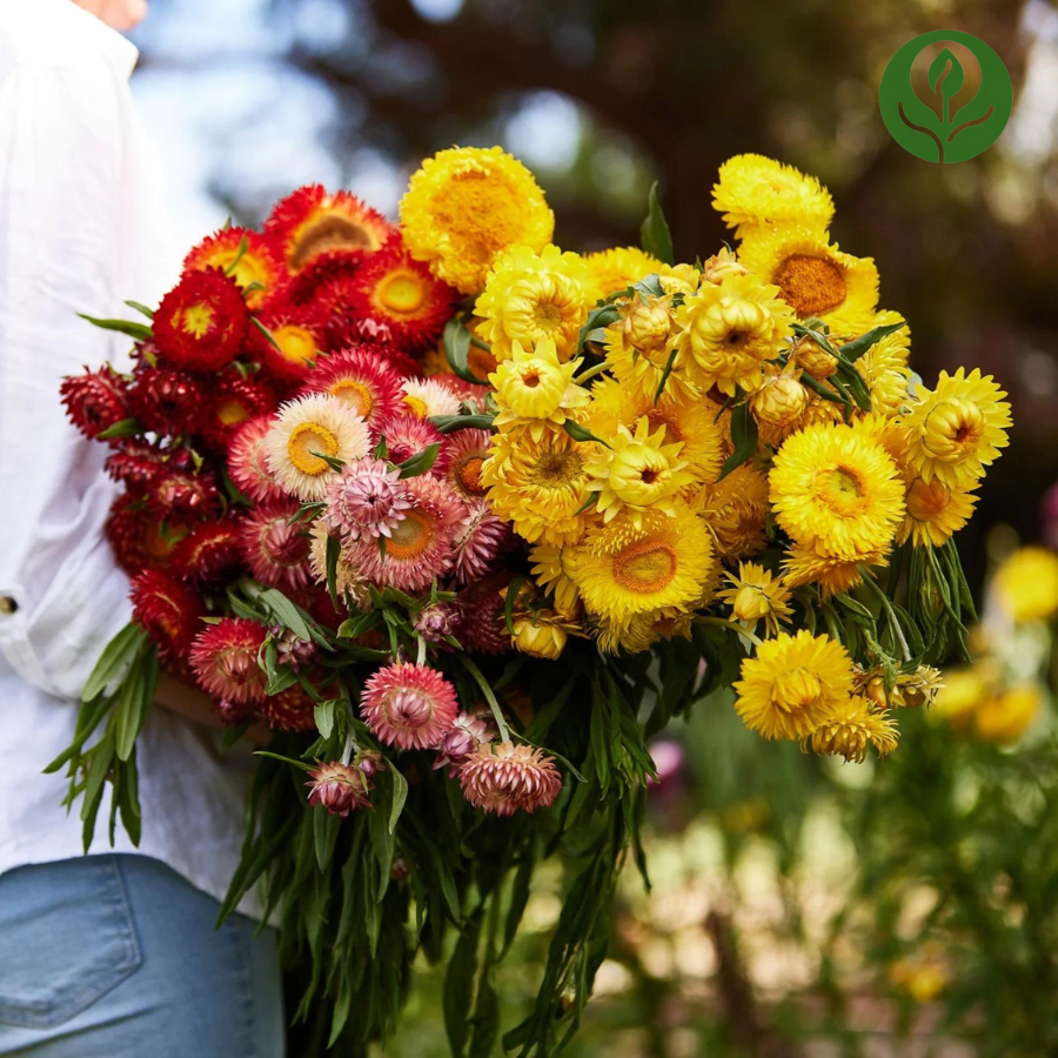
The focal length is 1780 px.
Input: closer one? the red strawflower at (323, 226) / the pink strawflower at (413, 540)
Output: the pink strawflower
Input: The red strawflower at (323, 226) is how far from the surface at (513, 881)?
Output: 0.304 metres
Input: how far away is the flower center disc at (810, 285) from the surface at (206, 824)
Output: 0.338 metres
Input: Range to the large yellow flower at (471, 213)?
Output: 0.727 metres
